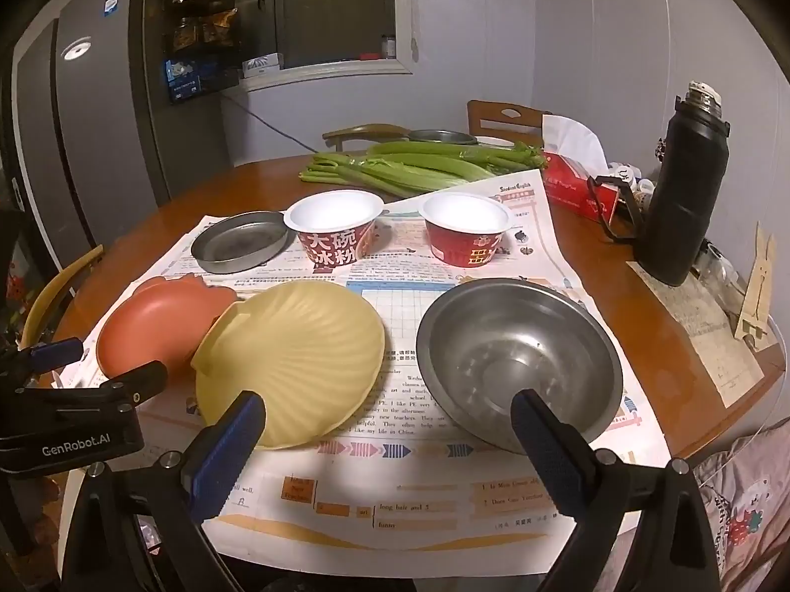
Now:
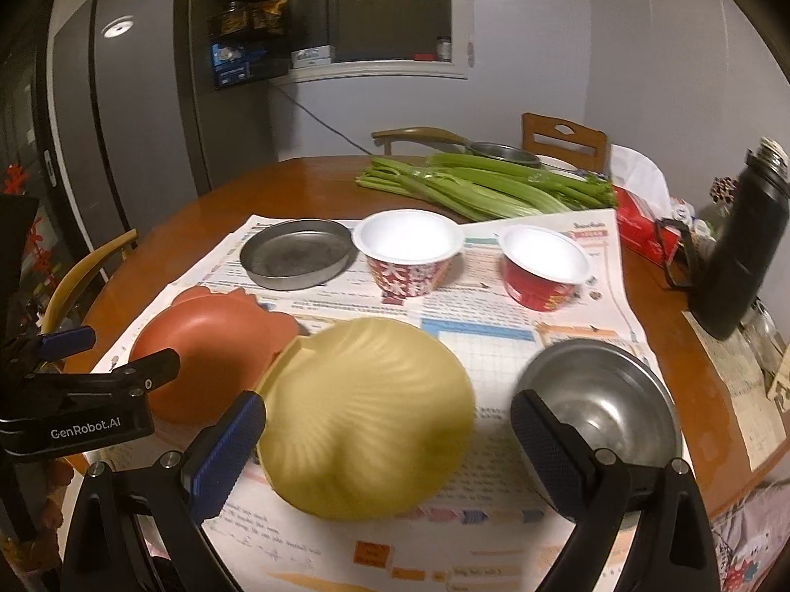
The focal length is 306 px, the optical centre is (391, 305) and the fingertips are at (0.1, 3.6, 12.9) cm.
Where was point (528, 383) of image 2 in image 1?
[433, 319]
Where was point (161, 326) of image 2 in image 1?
[122, 317]
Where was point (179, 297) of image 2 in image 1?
[137, 289]
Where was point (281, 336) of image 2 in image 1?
[221, 305]
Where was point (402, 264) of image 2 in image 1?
[324, 232]
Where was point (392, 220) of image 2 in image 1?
[320, 200]
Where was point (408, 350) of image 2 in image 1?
[330, 304]
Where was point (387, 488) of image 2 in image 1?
[307, 423]
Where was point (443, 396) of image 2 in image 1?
[359, 340]
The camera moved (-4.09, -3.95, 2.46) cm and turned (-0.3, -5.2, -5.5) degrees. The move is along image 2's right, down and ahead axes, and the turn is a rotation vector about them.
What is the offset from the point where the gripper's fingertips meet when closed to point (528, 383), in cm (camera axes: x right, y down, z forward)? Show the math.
Same point in image 1: (433, 319)
Lens distortion: too large to triangulate
Depth by eye ~ 17.7 cm
Right of the camera ~ 8.7 cm
Down from the camera ~ 5.0 cm
From the fingertips = (right, down, depth) - fingertips = (8.7, 5.0, 17.7) - (0.1, 3.6, 12.9) = (8.6, 1.4, 4.8) cm
Between the fingers? no
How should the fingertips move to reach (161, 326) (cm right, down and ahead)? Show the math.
Same point in image 1: (122, 317)
Lens distortion: too large to triangulate
Depth by eye ~ 23.9 cm
Right of the camera ~ -22.6 cm
Down from the camera ~ 2.1 cm
From the fingertips = (right, down, depth) - fingertips = (-22.6, 2.1, 23.9) - (0.1, 3.6, 12.9) = (-22.7, -1.5, 11.0) cm
Between the fingers? no
